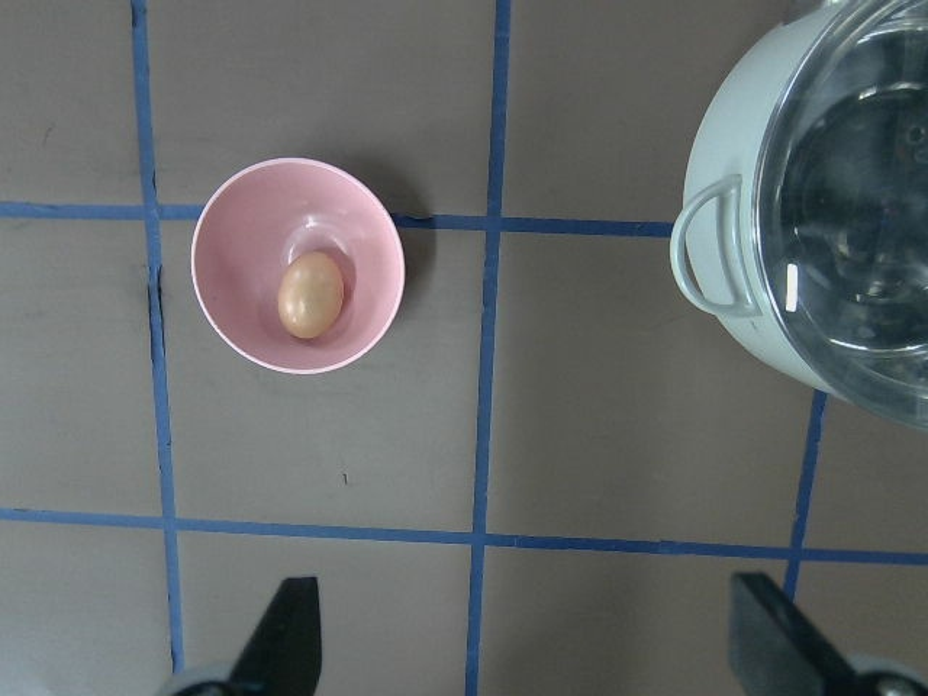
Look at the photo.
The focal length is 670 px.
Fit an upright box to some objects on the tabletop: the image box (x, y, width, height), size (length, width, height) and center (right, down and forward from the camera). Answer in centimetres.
pink bowl: [191, 158, 214, 216]; [13.2, 12.7, 5.5]; [-10.5, -5.4, 44.6] cm

